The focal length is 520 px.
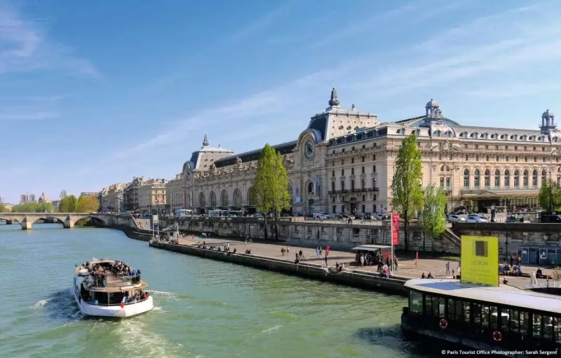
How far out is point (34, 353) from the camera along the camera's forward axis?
2720cm

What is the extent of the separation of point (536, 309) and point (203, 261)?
155 feet

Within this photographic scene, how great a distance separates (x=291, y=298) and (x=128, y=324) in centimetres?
1195

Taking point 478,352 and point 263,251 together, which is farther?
point 263,251

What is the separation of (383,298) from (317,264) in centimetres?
1134

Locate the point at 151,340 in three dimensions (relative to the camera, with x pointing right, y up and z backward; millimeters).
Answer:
(-7178, -8969, -28797)

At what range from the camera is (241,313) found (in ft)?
112

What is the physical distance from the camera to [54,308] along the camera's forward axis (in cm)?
3731

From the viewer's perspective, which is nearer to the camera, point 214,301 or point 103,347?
point 103,347

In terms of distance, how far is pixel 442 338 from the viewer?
25.0 metres

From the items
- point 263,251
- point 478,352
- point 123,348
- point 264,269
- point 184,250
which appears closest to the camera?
point 478,352

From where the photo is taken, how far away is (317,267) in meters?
45.9

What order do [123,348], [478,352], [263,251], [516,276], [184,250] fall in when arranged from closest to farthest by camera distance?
1. [478,352]
2. [123,348]
3. [516,276]
4. [263,251]
5. [184,250]

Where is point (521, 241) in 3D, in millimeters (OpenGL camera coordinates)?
(21241, -5476, -45688)

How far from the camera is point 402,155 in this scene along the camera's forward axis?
55656mm

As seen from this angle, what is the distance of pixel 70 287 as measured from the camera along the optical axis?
151 ft

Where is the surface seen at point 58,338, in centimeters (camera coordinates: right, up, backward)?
(-1273, -918, -2975)

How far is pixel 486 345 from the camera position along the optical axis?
909 inches

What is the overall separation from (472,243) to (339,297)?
1340cm

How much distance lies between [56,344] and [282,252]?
104 feet

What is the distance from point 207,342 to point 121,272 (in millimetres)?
15122

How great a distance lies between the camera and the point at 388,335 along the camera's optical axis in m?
27.9

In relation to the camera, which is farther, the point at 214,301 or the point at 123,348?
the point at 214,301
